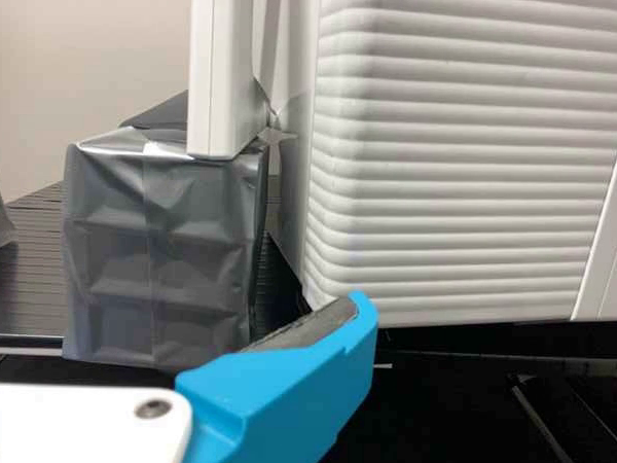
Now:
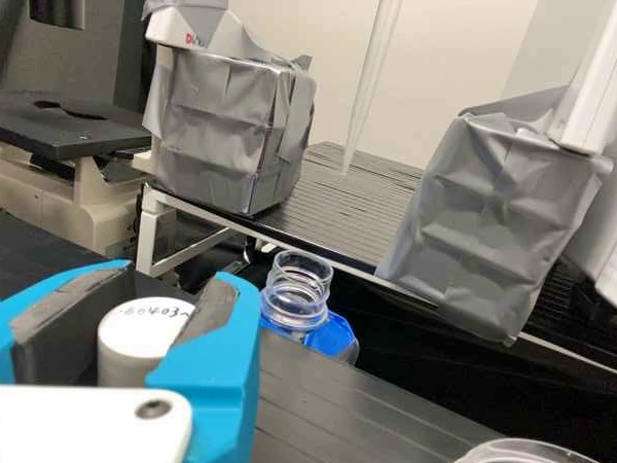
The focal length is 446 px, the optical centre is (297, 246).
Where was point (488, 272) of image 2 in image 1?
[187, 315]
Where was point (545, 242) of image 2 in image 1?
[227, 266]
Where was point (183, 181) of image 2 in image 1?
out of view
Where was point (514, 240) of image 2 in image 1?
[196, 272]
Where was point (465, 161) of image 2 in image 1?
[101, 195]
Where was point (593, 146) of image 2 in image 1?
[220, 151]
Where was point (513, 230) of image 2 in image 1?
[191, 263]
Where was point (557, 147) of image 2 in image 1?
[192, 158]
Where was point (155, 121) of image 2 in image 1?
out of view
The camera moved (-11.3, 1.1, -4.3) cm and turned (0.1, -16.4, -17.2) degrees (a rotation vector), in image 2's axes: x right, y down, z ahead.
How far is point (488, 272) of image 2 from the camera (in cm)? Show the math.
Match in image 1: (187, 315)
Lens distortion: small
With the camera's turn undone = (187, 315) rotated by (-0.1, 16.4, 17.2) degrees = (300, 298)
Shift in x = 300 - 488 = -188 px
Pixels from centre = 300 - 297 = 3 px
Depth = (focal length * move right - pixels from centre * move ahead) / shift = (446 * (-11.3) - 3 * (-4.3)) / (-188) = (-5039.8 - (-12.9)) / (-188) = -5026.9 / (-188) = 26.7 cm
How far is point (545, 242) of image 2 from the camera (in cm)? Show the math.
Match in image 1: (227, 266)
Lens distortion: small
With the camera's turn undone = (227, 266) rotated by (-0.1, 16.4, 17.2) degrees = (351, 264)
Shift in x = 351 - 545 = -194 px
Pixels from centre = 351 - 297 = 54 px
Depth = (focal length * move right - pixels from centre * move ahead) / shift = (446 * (-11.3) - 54 * (-4.3)) / (-194) = (-5039.8 - (-232.2)) / (-194) = -4807.6 / (-194) = 24.8 cm
